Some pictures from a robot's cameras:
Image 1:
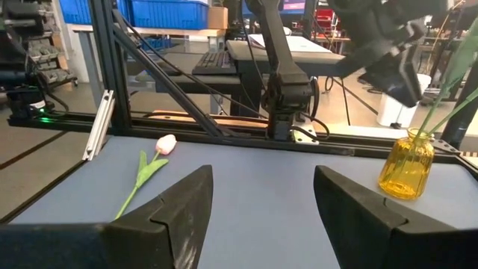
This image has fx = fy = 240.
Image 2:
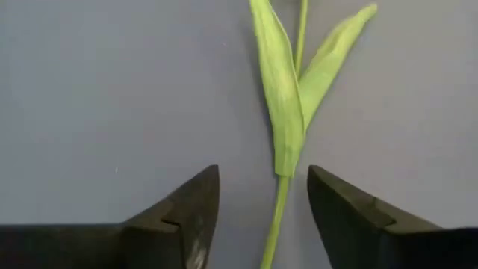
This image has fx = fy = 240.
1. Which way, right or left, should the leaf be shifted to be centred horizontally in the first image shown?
Right.
